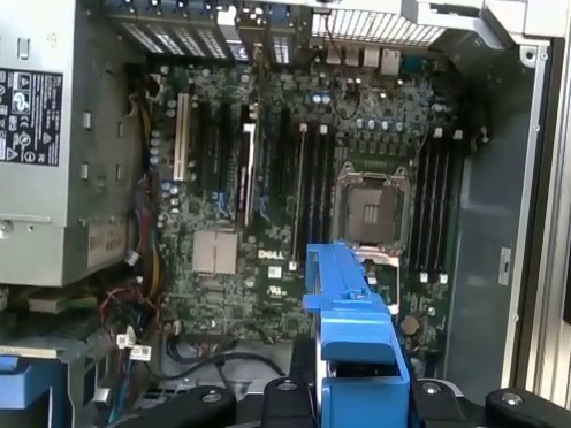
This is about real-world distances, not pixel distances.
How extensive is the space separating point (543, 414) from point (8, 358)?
0.365m

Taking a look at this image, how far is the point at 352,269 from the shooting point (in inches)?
7.31

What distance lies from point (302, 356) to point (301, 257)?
0.335 m

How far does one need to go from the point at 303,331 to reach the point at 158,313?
5.95 inches

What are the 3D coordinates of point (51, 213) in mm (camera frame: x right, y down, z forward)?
(-166, 0, 330)

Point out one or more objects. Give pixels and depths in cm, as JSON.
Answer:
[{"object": "disk", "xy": [353, 339], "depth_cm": 11.6}, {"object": "motherboard", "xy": [287, 199], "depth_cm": 47.5}]

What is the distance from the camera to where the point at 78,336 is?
392mm

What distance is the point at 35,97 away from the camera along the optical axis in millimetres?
325

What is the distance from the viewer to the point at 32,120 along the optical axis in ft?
1.069

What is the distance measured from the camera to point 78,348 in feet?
1.224

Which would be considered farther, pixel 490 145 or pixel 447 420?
pixel 490 145

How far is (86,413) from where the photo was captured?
15.09 inches

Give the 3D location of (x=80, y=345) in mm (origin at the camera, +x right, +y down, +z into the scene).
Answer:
(-167, 107, 377)

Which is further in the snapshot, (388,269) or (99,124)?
(388,269)

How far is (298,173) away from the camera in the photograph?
1.548 feet

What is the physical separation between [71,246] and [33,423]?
19.8 centimetres

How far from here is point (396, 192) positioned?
473 mm

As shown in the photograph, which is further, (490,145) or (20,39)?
(490,145)
